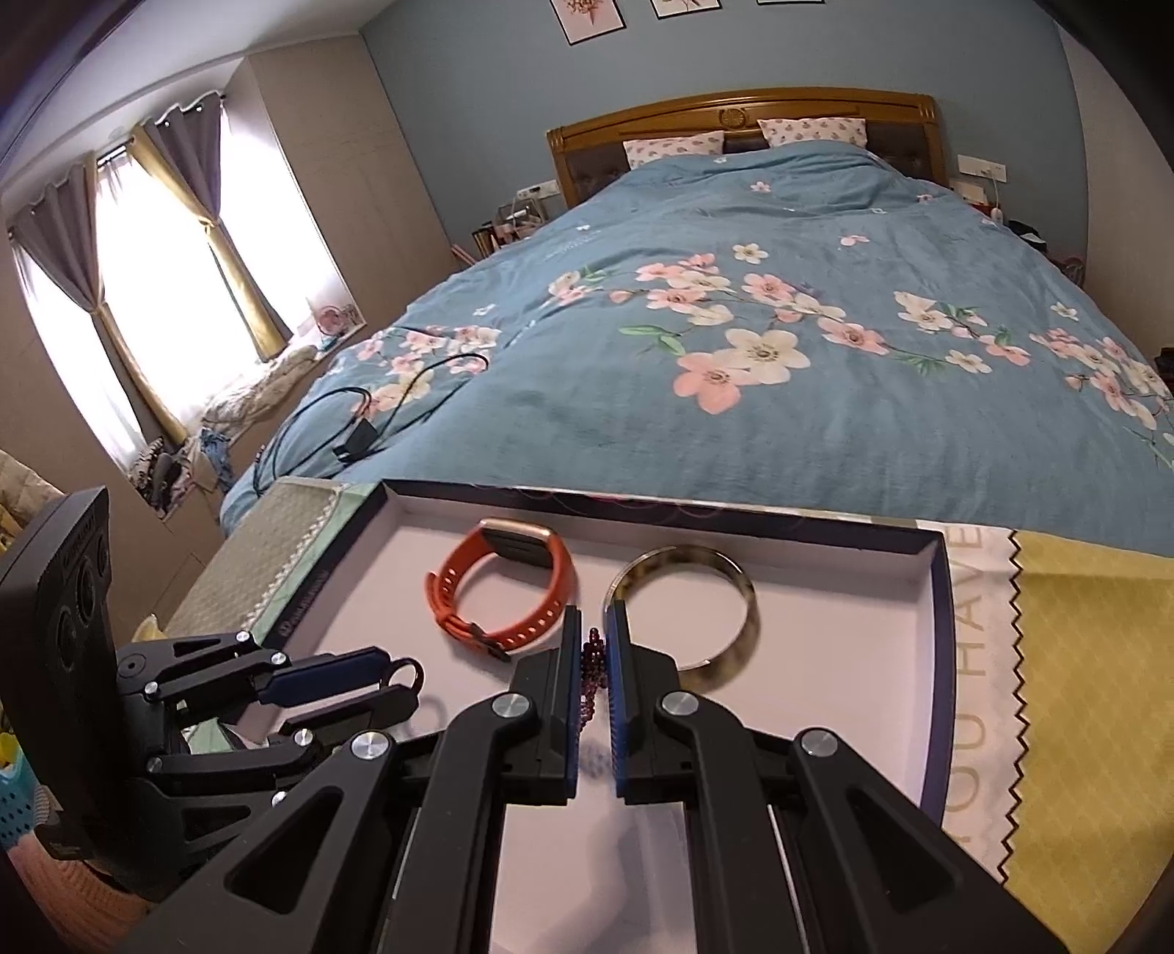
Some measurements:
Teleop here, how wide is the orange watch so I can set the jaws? 6.3cm
